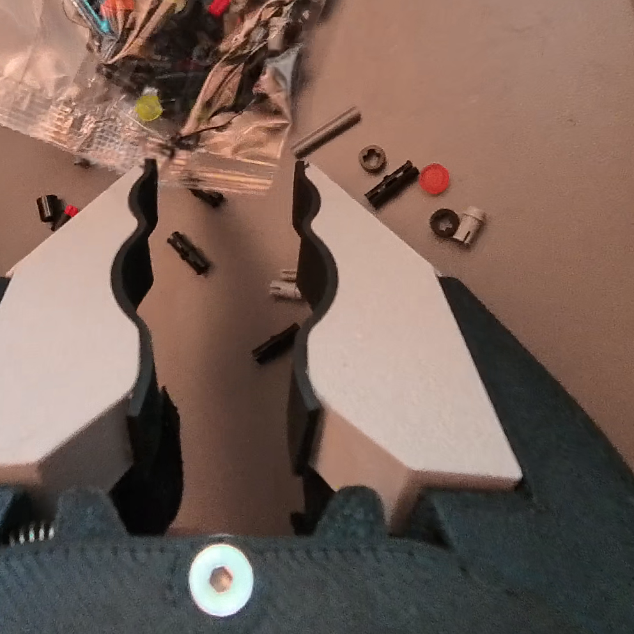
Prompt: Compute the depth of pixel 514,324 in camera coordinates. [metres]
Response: 0.151 m

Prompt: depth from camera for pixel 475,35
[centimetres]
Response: 14.7 cm

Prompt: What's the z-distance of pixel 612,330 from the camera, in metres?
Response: 0.148 m

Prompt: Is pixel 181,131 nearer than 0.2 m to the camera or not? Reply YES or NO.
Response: YES

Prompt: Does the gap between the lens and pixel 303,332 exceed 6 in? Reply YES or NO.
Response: NO

